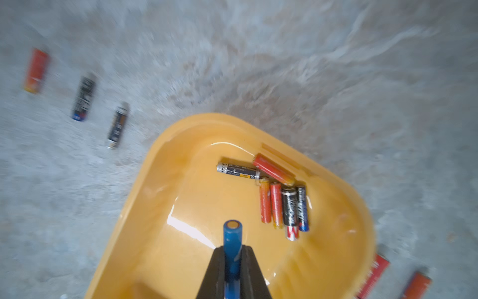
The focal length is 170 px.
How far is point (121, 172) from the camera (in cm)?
19.8
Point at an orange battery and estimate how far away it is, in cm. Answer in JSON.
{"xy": [38, 62], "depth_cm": 19.1}
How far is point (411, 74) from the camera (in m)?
0.155
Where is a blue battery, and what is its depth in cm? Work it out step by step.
Location: (302, 215)
Edge pixels: (300, 185), (304, 231)
Apparent size = sqrt((304 - 300)^2 + (231 - 185)^2) = 46 px
Physical size: about 4.3 cm
Distance = focal length * physical size / apparent size = 170 * 4.3 / 46 = 15.9 cm
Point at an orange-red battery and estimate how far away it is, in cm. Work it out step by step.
Location: (261, 162)
Edge pixels: (254, 157), (293, 183)
Apparent size = sqrt((293 - 254)^2 + (183 - 157)^2) = 47 px
Physical size: about 4.5 cm
Distance = focal length * physical size / apparent size = 170 * 4.5 / 47 = 16.3 cm
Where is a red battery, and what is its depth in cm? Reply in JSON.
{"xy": [264, 190], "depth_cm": 16.9}
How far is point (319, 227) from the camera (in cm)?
16.4
